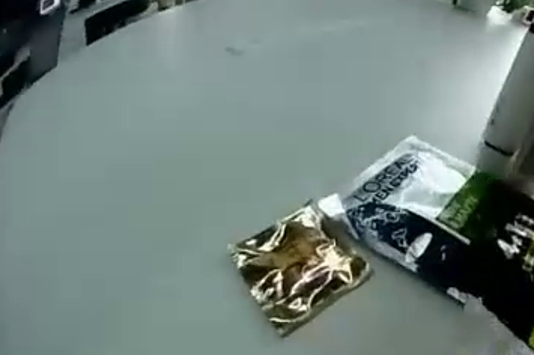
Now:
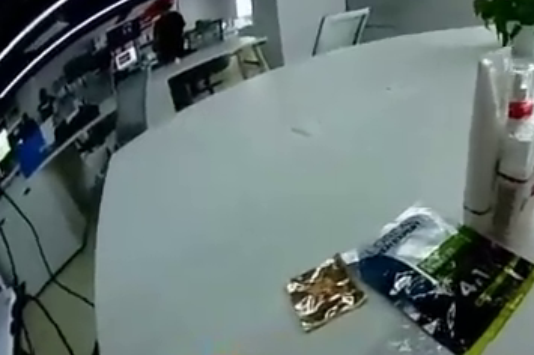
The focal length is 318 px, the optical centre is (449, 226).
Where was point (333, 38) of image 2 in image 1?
out of view
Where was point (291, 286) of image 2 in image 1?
[239, 257]
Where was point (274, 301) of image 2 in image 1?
[215, 285]
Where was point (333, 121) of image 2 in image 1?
[277, 43]
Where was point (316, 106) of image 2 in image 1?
[255, 29]
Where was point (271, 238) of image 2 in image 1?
[201, 179]
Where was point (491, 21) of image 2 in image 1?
out of view
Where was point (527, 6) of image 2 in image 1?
out of view
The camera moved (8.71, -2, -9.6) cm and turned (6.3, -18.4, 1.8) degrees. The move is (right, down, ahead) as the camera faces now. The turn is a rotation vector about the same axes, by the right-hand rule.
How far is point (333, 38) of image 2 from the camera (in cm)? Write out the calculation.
Same point in image 1: out of view, so can't triangulate
Depth by eye: about 110.4 cm
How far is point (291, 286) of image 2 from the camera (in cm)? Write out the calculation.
Same point in image 1: (239, 257)
Lens distortion: too large to triangulate
Depth by eye: about 27.3 cm
